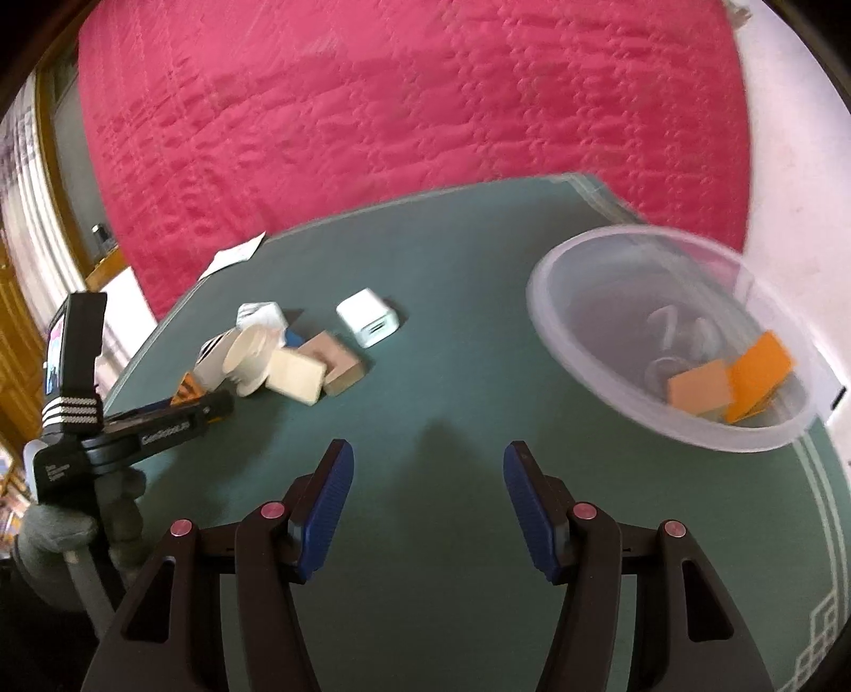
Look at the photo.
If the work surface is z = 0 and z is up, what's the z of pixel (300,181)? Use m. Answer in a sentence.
It's 0.088m up.
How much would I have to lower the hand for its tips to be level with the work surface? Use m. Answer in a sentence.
I'd estimate 0.036m.
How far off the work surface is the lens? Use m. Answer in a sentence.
It's 0.149m up.
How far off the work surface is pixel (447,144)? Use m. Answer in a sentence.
It's 0.080m up.
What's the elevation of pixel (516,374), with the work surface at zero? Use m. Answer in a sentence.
It's 0.000m up.
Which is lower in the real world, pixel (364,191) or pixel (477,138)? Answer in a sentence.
Pixel (364,191) is lower.
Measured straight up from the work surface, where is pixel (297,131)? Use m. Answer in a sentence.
It's 0.191m up.
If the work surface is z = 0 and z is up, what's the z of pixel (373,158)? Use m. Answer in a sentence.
Its height is 0.086m.
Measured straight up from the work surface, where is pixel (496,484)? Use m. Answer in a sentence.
Its height is 0.000m.
